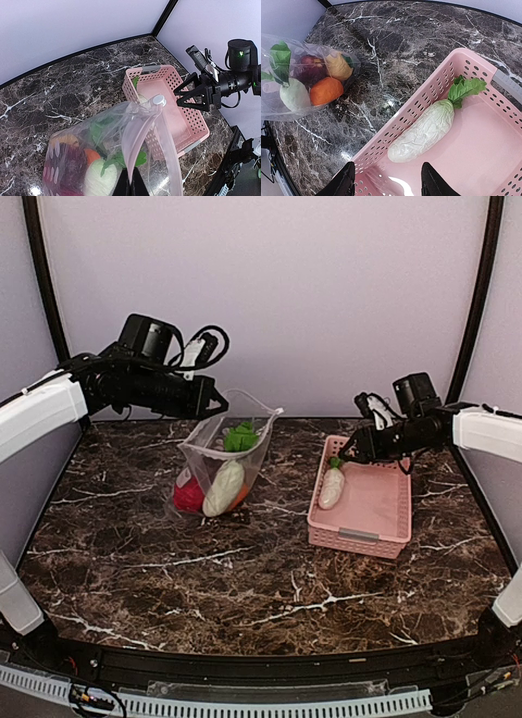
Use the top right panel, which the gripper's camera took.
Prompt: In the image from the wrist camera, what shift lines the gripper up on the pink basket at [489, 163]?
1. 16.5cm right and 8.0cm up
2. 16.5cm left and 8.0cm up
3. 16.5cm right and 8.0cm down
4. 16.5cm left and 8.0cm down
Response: 3. 16.5cm right and 8.0cm down

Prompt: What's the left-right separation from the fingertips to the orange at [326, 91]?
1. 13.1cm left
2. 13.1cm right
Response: 1. 13.1cm left

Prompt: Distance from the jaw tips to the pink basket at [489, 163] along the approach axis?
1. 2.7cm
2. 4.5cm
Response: 2. 4.5cm

